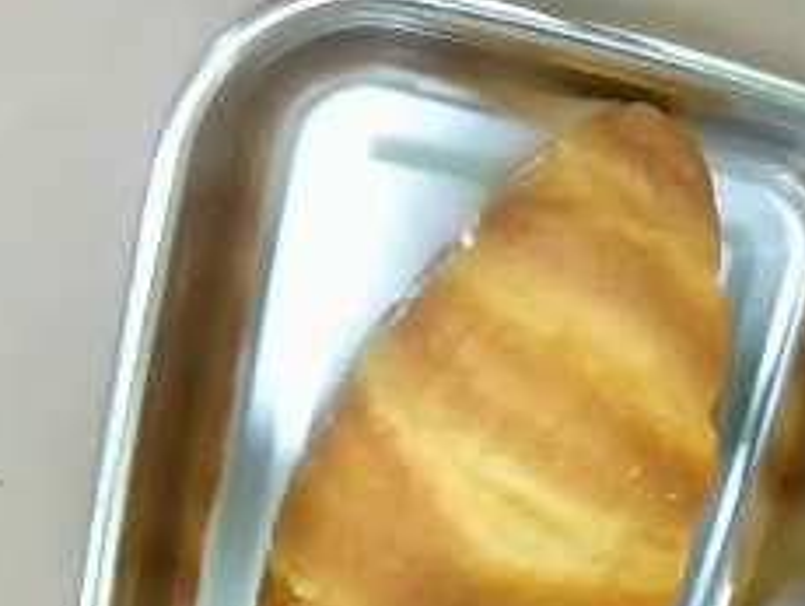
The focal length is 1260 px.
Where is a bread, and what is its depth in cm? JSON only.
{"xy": [498, 488], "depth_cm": 18.7}
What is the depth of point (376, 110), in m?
0.211
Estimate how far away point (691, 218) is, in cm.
19.3
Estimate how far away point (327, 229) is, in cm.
22.1
